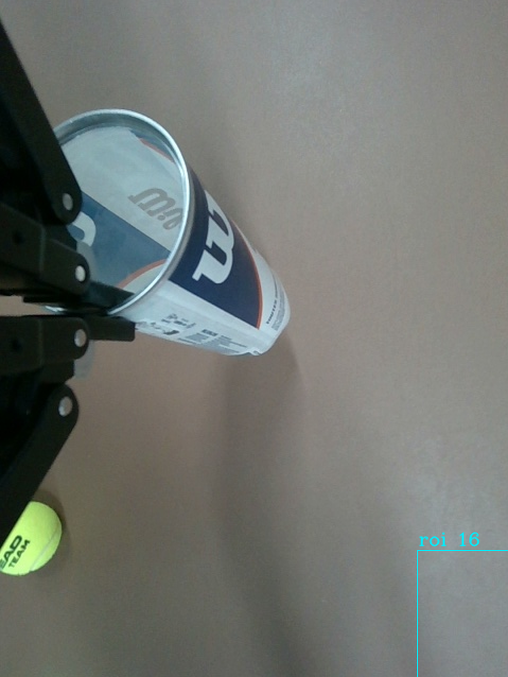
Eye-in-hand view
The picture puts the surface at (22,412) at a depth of 10.3 cm.
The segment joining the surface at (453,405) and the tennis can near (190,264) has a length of 30.7 cm.
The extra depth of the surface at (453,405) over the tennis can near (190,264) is 21.7 cm.
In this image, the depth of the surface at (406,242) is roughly 37.5 cm.
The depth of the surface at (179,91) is 42.1 cm.
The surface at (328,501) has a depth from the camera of 38.4 cm.
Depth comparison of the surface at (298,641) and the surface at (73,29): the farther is the surface at (73,29).
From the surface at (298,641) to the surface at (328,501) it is 13.9 cm.
